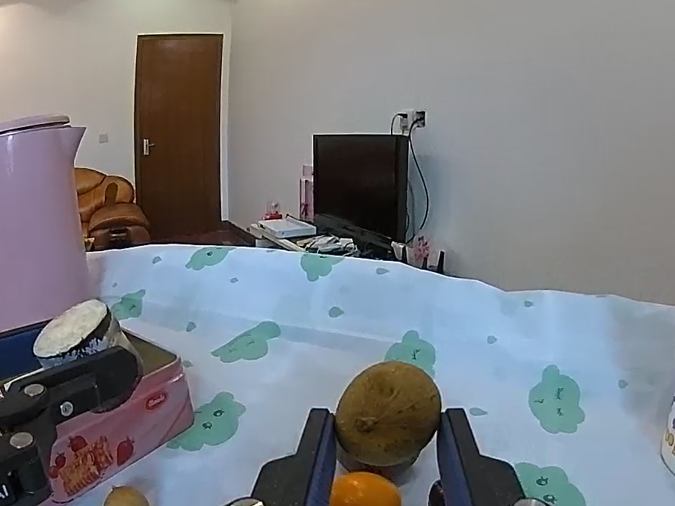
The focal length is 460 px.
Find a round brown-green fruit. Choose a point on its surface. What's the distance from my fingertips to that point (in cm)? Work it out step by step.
Where the fingertips would meet: pixel (387, 431), depth ≈ 12.9 cm
Round brown-green fruit: pixel (387, 415), depth ≈ 11.0 cm
Ahead = object depth - fingertip depth = 11.0 - 12.9 = -1.9 cm
Right of the fingertips ≈ 0.0 cm
Down from the fingertips ≈ -0.9 cm
Distance = √(ahead² + right² + down²) = √((-1.9)² + 0.0² + (-0.9)²) = 2.1 cm
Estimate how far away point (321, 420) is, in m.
0.113
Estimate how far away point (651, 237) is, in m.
1.100
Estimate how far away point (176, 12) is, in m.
3.456
